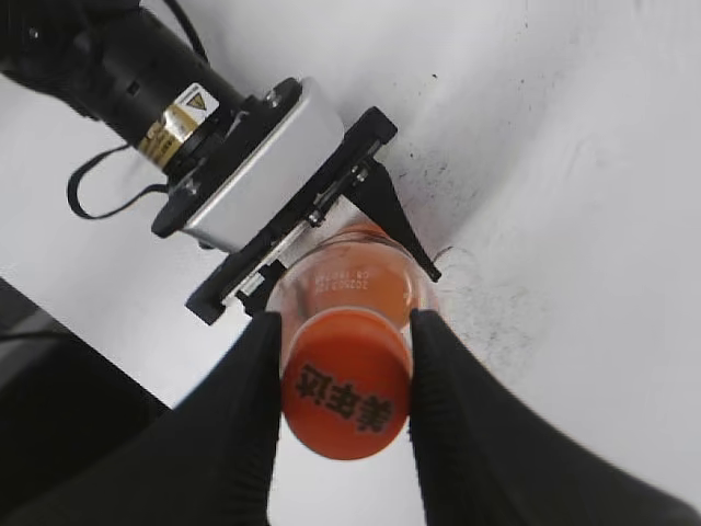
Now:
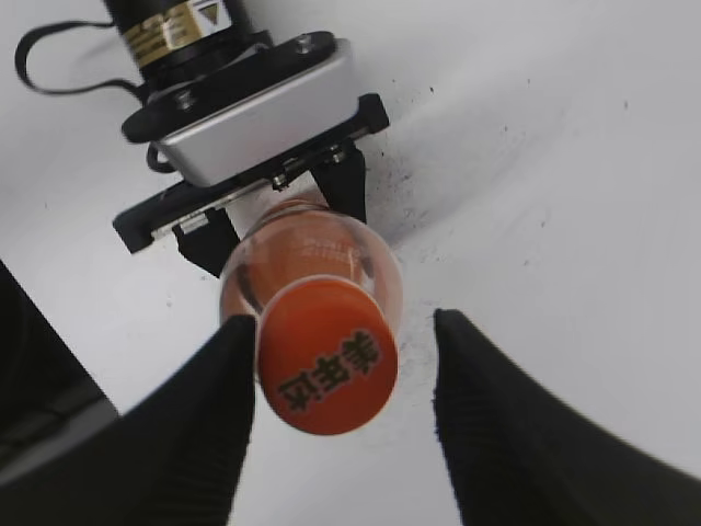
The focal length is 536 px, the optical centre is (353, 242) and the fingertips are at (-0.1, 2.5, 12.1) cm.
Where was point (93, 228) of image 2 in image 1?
[177, 317]
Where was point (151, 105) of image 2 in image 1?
[170, 200]
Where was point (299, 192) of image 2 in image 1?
[350, 218]
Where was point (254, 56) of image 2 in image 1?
[239, 125]
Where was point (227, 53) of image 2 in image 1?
[223, 129]
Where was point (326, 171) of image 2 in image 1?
[355, 193]
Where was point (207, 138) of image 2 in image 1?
[220, 212]
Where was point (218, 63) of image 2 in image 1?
[218, 140]
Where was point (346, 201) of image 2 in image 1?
[383, 214]
